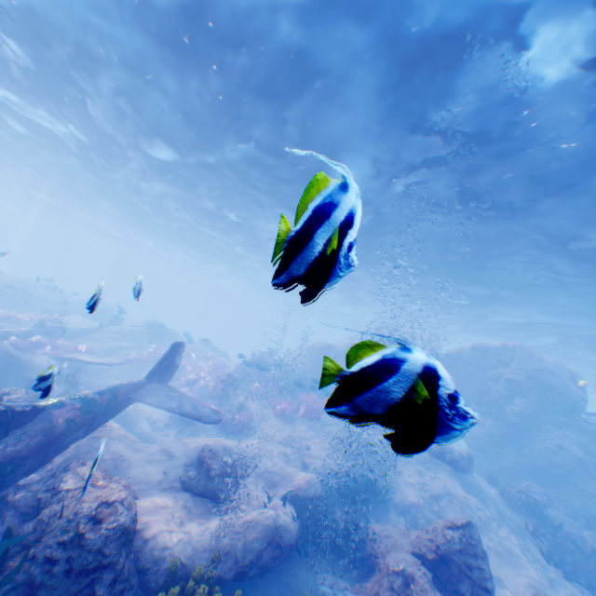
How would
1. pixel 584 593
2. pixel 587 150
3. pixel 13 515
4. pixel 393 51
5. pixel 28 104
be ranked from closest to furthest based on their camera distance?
pixel 13 515 → pixel 393 51 → pixel 587 150 → pixel 584 593 → pixel 28 104

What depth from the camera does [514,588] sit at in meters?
8.41

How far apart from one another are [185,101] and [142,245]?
41.5m

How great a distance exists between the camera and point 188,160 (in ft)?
55.9

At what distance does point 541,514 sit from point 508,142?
13.8 m

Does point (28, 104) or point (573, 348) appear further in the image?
point (573, 348)

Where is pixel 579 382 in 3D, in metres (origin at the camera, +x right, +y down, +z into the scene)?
(14.94, 4.47, 15.80)

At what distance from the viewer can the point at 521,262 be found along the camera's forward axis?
50.2 ft

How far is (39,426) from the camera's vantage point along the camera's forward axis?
18.3 feet

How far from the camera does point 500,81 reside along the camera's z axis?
25.2 ft

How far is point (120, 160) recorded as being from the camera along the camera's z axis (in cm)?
2017

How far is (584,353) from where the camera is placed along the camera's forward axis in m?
25.2

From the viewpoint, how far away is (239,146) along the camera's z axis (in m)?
14.1

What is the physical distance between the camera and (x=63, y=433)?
6086mm

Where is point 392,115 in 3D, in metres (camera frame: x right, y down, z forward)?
(3.07, -5.94, 9.68)

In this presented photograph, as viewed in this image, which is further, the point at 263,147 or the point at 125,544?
the point at 263,147

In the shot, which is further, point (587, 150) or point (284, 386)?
point (284, 386)

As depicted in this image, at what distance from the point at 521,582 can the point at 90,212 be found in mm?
48687

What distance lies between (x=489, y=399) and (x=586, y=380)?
83.0 feet

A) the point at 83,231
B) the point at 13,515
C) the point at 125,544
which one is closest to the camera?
the point at 125,544

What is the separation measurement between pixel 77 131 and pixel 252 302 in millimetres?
53162

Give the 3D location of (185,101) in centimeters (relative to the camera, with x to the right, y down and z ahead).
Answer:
(-467, -819, 1239)

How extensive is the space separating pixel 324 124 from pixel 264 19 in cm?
363
